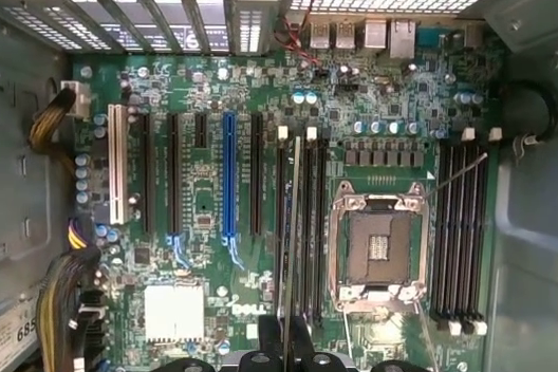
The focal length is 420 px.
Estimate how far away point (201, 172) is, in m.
0.315
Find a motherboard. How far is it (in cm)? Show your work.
Location: (252, 187)
Edges: (76, 206), (493, 206)
Span in pixels = 493 - 76 = 417 px
Real span ≈ 32.1 cm
Depth = focal length · real span / span in pixels = 420 · 32.1 / 417 = 32.3 cm
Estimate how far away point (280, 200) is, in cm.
31.7
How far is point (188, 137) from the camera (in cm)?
31.2
